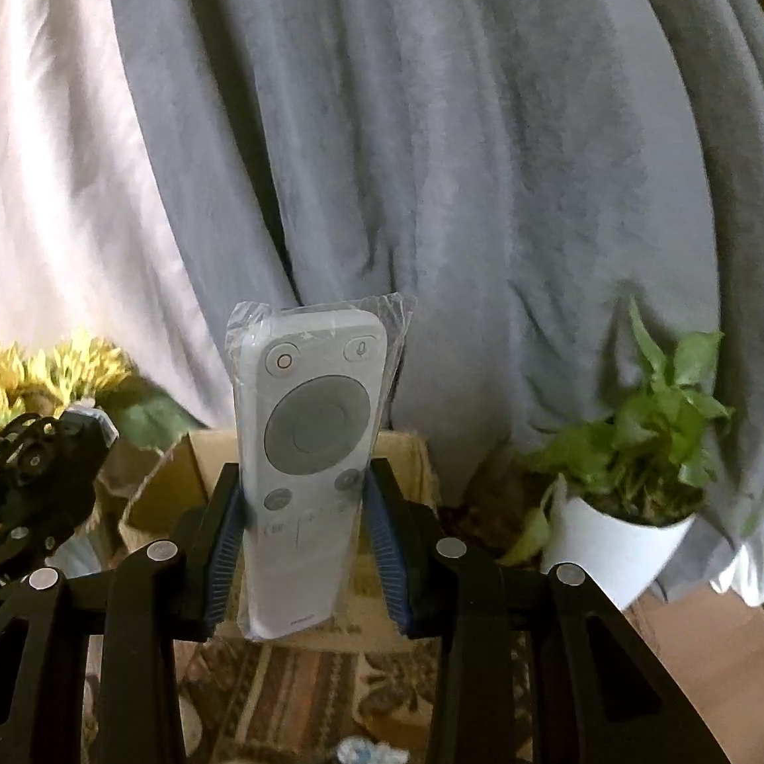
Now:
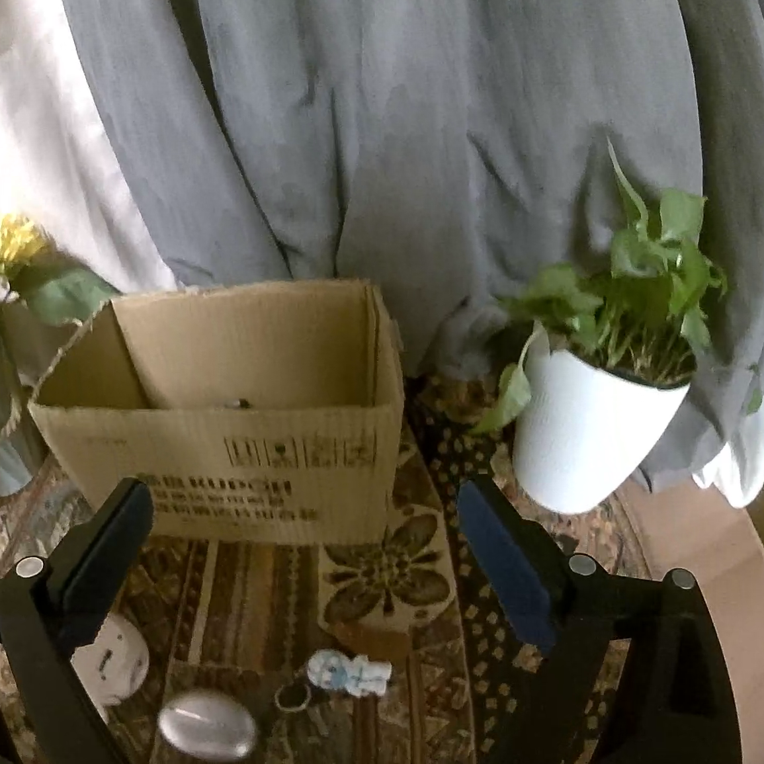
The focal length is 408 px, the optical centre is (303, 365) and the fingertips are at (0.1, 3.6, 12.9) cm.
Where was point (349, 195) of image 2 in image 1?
[403, 356]
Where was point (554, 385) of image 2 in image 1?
[571, 525]
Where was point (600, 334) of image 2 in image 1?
[614, 478]
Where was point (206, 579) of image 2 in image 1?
[258, 674]
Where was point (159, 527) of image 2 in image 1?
[221, 628]
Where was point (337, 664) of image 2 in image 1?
[363, 748]
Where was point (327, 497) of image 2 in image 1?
[369, 616]
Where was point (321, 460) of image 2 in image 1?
[367, 591]
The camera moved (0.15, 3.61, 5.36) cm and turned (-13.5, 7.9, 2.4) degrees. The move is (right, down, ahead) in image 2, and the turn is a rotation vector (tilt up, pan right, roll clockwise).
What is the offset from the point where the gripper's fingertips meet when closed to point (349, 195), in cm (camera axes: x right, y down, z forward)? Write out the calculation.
Match in image 1: (403, 356)
Lens distortion: too large to triangulate
Depth by eye ≈ 28.4 cm
Right of the camera ≈ 3.4 cm
Down from the camera ≈ -12.7 cm
From the fingertips = (right, down, depth) - fingertips = (3.4, -12.7, 28.4) - (0.1, 3.6, 12.9) = (3.3, -16.3, 15.5) cm
Would the fingertips close on that exact spot? no
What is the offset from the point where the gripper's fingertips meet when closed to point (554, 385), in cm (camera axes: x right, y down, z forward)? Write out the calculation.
Match in image 1: (571, 525)
Lens distortion: too large to triangulate
Depth by eye ≈ 23.2 cm
Right of the camera ≈ 16.5 cm
Down from the camera ≈ 1.3 cm
From the fingertips = (right, down, depth) - fingertips = (16.5, 1.3, 23.2) - (0.1, 3.6, 12.9) = (16.4, -2.3, 10.3) cm
Would the fingertips close on that exact spot? no
